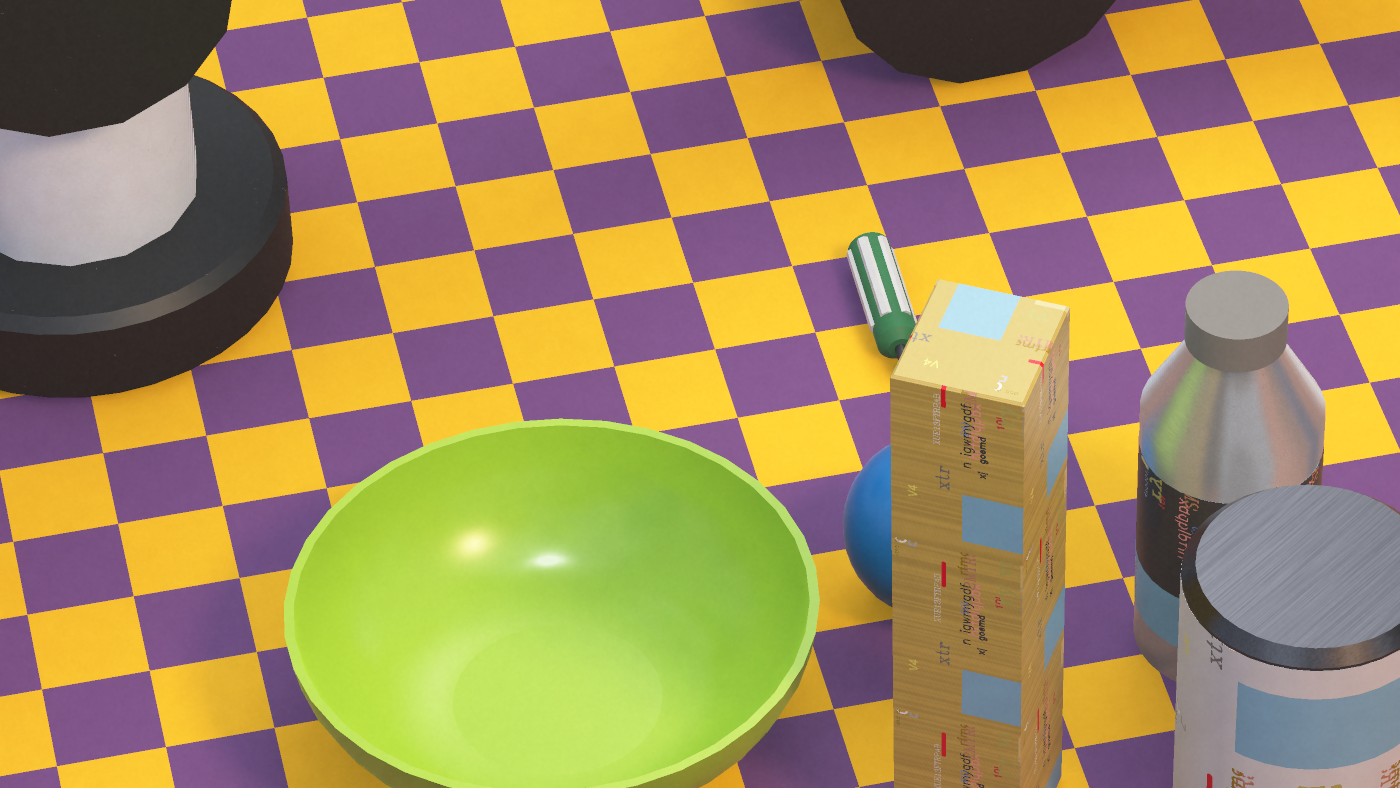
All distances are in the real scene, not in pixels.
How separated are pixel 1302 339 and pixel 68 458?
39.7cm

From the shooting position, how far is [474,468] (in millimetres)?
1850

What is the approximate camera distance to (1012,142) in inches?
79.09

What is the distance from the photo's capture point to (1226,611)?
66.51 inches

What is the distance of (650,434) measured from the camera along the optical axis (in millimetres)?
1843

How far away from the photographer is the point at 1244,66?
6.674ft

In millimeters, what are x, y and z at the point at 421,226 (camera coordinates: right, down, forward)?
(-92, -55, 1986)

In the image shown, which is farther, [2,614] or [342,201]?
[342,201]

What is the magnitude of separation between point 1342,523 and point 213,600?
365 millimetres

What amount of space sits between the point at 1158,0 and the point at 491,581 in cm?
36.1

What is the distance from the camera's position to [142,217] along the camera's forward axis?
1.923 m

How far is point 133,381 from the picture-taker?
1.924 metres

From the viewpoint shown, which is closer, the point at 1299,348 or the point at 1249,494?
the point at 1249,494

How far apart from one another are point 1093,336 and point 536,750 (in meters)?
0.254

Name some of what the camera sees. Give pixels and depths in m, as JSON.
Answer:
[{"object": "screwdriver", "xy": [882, 292], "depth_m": 1.934}]

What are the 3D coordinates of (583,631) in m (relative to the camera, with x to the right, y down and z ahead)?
(-0.036, 0.073, 1.840)

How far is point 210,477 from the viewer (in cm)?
190.1

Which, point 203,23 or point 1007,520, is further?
point 203,23
